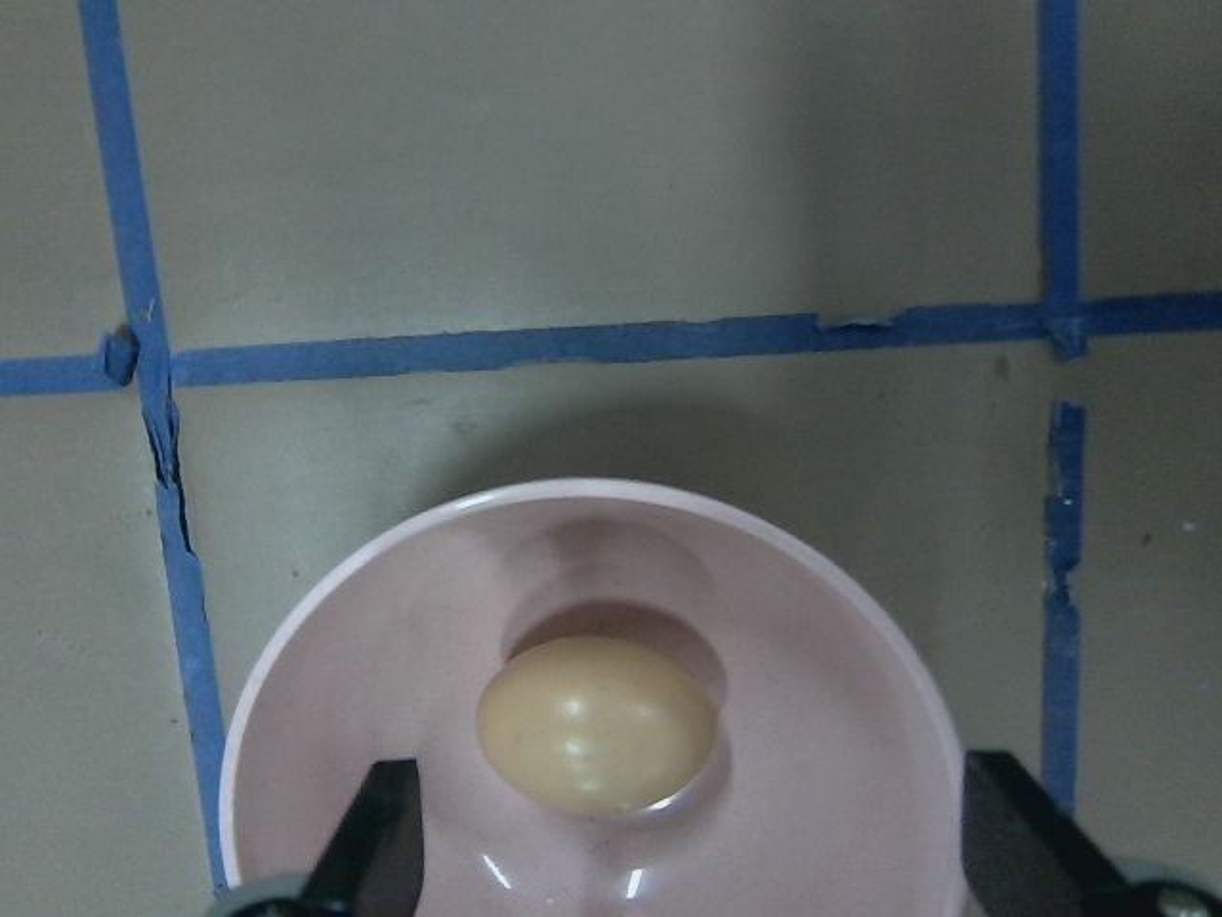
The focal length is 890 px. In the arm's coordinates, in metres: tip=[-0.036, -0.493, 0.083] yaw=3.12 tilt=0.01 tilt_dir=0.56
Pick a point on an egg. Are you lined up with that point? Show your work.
Egg: at (594, 726)
Going straight down, the gripper lands at: (672, 680)
Offset right in the picture ≈ -0.018 m
Offset up in the picture ≈ -0.008 m
Picture right, in the arm's axes = (cos(yaw), sin(yaw)) = (cos(3.12), sin(3.12)) = (-1.000, 0.022)
Picture up, in the arm's axes = (-sin(yaw), cos(yaw)) = (-0.022, -1.000)
Move = offset right × picture right + offset up × picture up = -0.018 × (-1.000, 0.022) + (-0.008) × (-0.022, -1.000) = (0.018, 0.008) m
Goal = tip + move = (-0.036, -0.493) + (0.018, 0.008) = (-0.018, -0.485) m
Distance to move = √(0.018² + 0.008²) = 0.01970 m
Lined up (within 0.02 m)? 0.01970 < 0.02, so yes
